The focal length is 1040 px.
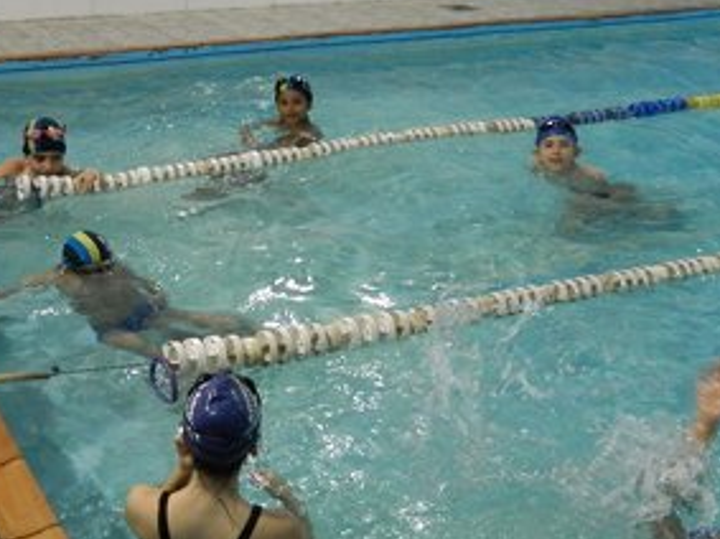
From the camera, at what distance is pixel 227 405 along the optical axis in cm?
231

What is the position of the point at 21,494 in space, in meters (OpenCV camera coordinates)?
(-0.89, 0.60, 2.67)

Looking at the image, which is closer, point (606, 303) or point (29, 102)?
point (606, 303)

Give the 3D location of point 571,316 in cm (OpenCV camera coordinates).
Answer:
(91, 21, 460)

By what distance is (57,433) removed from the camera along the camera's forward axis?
3583mm

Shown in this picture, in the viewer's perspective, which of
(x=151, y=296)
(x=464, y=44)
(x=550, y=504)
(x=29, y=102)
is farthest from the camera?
(x=464, y=44)

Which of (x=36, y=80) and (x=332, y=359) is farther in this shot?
(x=36, y=80)

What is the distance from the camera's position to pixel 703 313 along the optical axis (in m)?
4.84

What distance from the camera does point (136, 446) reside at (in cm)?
359

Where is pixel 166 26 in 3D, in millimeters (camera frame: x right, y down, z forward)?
(-1526, -1913, 8084)

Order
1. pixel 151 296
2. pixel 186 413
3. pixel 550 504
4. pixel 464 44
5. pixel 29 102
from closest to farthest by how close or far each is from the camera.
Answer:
pixel 186 413, pixel 550 504, pixel 151 296, pixel 29 102, pixel 464 44

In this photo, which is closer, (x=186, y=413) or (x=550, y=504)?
(x=186, y=413)

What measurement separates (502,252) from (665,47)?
16.4 ft

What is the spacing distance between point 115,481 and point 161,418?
37cm

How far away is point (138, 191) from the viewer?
550 centimetres

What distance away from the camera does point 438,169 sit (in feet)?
20.6

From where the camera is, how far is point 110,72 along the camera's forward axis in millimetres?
7312

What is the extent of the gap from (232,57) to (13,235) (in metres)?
3.21

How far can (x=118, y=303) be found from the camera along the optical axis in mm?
4165

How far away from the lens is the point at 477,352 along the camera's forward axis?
424 centimetres

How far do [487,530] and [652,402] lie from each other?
1.15 m

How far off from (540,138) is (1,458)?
3.80 meters

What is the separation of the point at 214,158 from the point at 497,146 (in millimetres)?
1918
